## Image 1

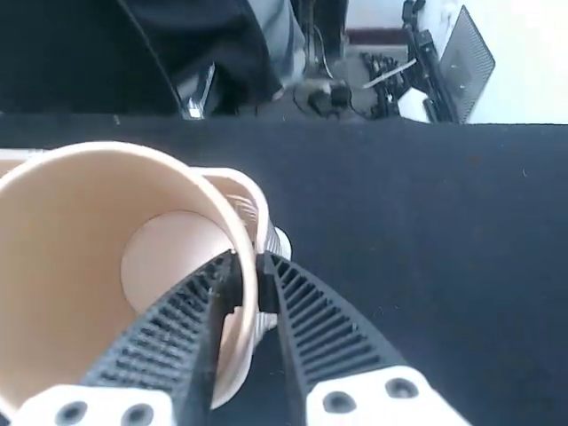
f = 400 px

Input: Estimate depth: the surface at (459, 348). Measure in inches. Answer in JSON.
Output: {"answer_in": 10.6}
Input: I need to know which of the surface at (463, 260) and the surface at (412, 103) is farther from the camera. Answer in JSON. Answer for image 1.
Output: {"answer": "surface at (412, 103)"}
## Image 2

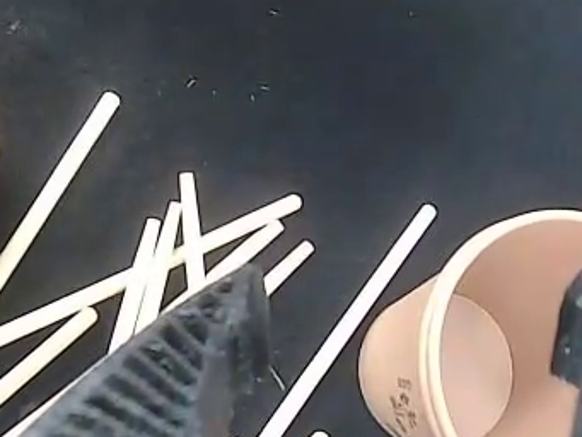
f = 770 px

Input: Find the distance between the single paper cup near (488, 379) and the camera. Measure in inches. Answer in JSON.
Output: {"answer_in": 10.4}
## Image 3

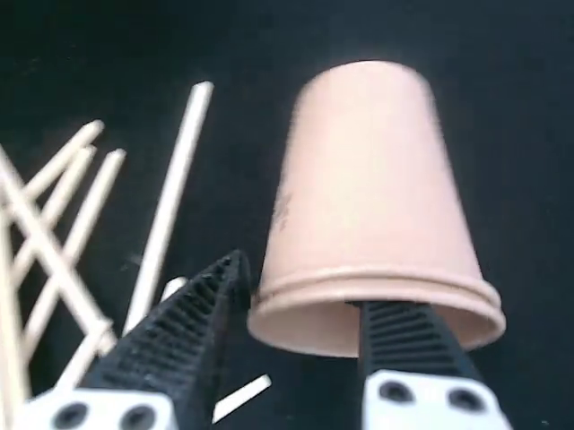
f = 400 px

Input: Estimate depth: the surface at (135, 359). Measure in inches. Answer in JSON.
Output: {"answer_in": 3.4}
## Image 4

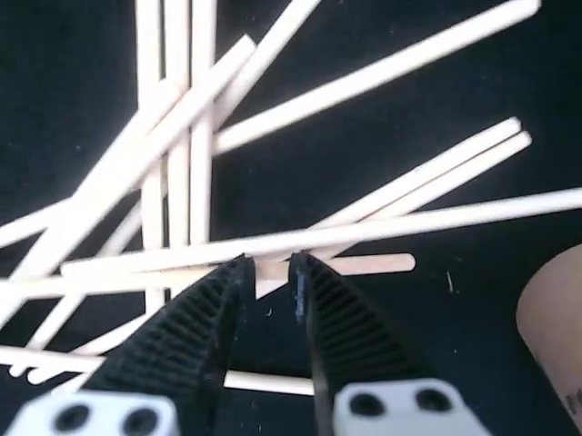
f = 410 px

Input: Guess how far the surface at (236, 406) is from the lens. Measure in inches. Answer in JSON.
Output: {"answer_in": 6.6}
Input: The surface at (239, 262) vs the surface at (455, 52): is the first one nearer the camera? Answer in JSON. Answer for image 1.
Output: {"answer": true}
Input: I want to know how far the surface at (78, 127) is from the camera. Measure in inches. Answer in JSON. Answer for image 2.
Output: {"answer_in": 10.5}
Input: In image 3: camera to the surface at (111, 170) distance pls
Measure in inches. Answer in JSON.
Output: {"answer_in": 6.8}
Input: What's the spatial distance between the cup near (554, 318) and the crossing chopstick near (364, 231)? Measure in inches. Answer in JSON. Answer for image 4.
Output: {"answer_in": 2.6}
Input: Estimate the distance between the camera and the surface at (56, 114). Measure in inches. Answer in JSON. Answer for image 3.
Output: {"answer_in": 7.0}
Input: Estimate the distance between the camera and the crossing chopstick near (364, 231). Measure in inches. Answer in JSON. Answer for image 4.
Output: {"answer_in": 5.1}
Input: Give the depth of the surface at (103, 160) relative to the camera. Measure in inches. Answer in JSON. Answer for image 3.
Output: {"answer_in": 6.9}
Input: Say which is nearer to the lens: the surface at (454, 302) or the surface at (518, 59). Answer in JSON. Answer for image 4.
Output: {"answer": "surface at (518, 59)"}
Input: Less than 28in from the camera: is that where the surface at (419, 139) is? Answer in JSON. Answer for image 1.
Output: {"answer": true}
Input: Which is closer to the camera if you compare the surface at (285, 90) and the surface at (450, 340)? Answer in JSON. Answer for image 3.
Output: {"answer": "surface at (450, 340)"}
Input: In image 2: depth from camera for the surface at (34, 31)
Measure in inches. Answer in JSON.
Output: {"answer_in": 10.8}
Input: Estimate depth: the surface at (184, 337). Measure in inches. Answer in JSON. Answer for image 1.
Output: {"answer_in": 3.7}
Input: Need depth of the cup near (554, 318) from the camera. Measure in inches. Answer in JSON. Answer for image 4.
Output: {"answer_in": 5.1}
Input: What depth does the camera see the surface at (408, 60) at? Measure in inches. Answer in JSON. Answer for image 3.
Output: {"answer_in": 8.4}
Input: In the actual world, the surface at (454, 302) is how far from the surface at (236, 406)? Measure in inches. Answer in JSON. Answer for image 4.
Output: {"answer_in": 3.8}
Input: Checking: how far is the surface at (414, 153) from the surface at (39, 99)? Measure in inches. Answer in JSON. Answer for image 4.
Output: {"answer_in": 4.6}
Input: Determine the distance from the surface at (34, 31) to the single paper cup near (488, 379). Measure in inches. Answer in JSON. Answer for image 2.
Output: {"answer_in": 7.8}
